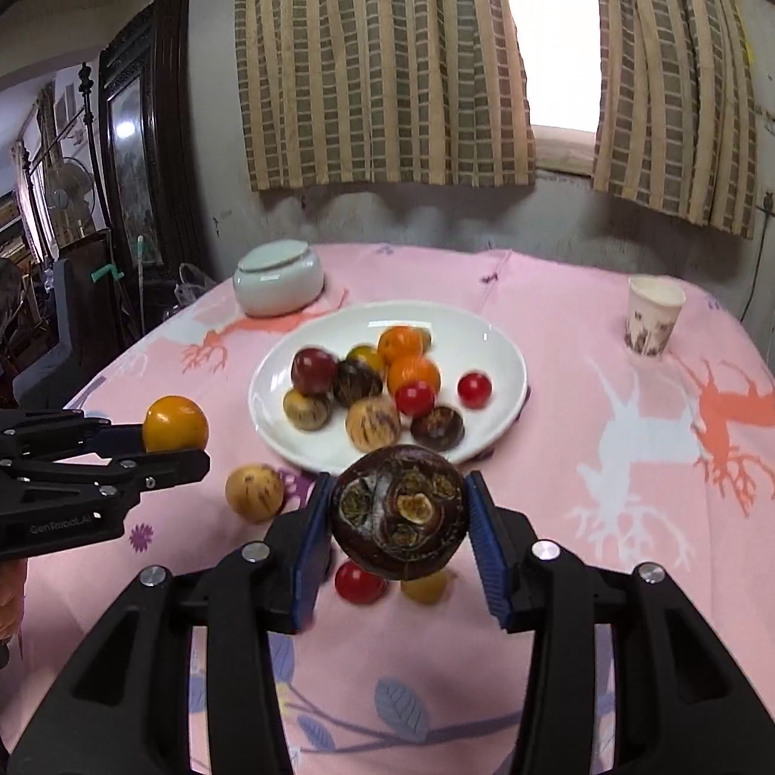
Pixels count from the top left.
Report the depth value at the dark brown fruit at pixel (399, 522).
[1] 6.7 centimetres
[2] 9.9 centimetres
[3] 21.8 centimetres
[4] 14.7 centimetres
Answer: [2] 9.9 centimetres
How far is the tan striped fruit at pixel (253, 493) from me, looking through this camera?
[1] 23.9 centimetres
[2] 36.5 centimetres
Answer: [1] 23.9 centimetres
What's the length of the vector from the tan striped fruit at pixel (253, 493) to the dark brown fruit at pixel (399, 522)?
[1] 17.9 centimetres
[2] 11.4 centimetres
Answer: [1] 17.9 centimetres
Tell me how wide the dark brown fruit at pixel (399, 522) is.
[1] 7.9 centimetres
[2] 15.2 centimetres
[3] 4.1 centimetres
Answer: [3] 4.1 centimetres
